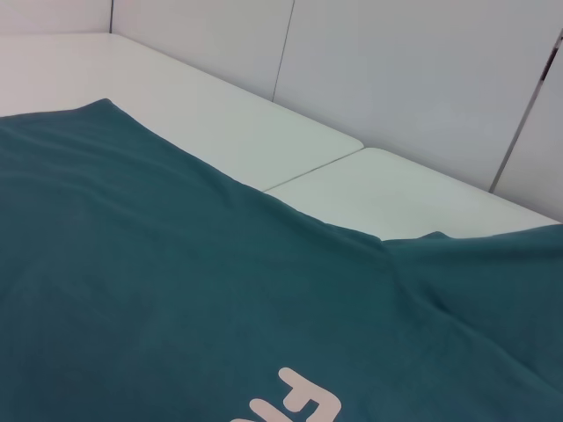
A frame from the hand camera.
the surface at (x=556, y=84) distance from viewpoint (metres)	0.65
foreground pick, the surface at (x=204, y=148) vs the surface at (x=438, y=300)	surface at (x=438, y=300)
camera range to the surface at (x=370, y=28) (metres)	0.76
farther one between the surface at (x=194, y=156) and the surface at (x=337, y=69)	surface at (x=337, y=69)
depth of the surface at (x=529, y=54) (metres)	0.66
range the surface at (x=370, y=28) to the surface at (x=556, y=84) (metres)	0.25
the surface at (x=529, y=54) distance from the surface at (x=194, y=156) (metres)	0.42
